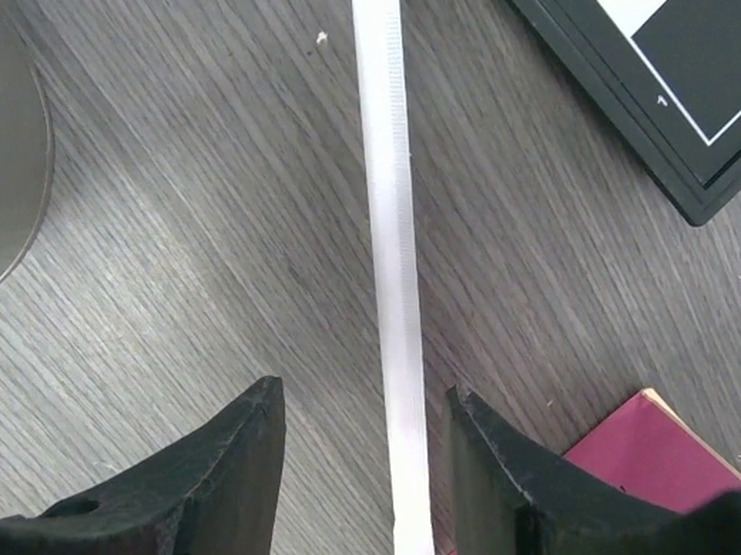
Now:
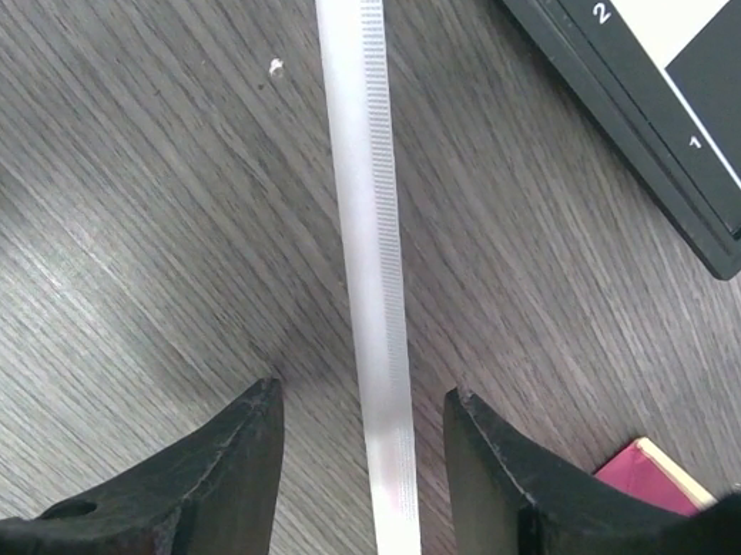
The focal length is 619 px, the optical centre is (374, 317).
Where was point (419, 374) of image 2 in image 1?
[432, 310]
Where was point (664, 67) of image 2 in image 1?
[631, 36]
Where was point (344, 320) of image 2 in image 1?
[368, 255]
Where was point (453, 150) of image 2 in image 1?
[463, 111]
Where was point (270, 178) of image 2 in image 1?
[313, 127]
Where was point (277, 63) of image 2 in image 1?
[323, 35]
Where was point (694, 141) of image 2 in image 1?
[661, 100]
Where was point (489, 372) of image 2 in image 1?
[495, 313]
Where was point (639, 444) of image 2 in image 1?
[643, 393]
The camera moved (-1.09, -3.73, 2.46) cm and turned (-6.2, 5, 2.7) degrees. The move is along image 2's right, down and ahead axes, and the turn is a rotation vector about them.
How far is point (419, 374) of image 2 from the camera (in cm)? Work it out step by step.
Match in image 1: (432, 310)
Lens distortion: small
Without the rotation = (432, 310) rotated by (6.2, -5, -2.7) degrees = (376, 241)
Disparity in y = 241 − 374 = -133 px
Pixels from centre = 241 − 317 = -76 px
Depth = (focal length × move down − pixels from centre × move ahead) ÷ disparity = (619 × (-3.73) − (-76) × 2.46) ÷ (-133) = (-2308.87 − (-186.96)) ÷ (-133) = -2121.91 ÷ (-133) = 16.0 cm
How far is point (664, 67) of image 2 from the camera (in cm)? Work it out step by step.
Match in image 1: (631, 36)
Lens distortion: small
Without the rotation = (631, 36) rotated by (6.2, -5, -2.7) degrees = (567, -50)
Disparity in y = -50 − 67 = -117 px
Pixels from centre = -50 − 317 = -367 px
Depth = (focal length × move down − pixels from centre × move ahead) ÷ disparity = (619 × (-3.73) − (-367) × 2.46) ÷ (-117) = (-2308.87 − (-902.82)) ÷ (-117) = -1406.05 ÷ (-117) = 12.0 cm
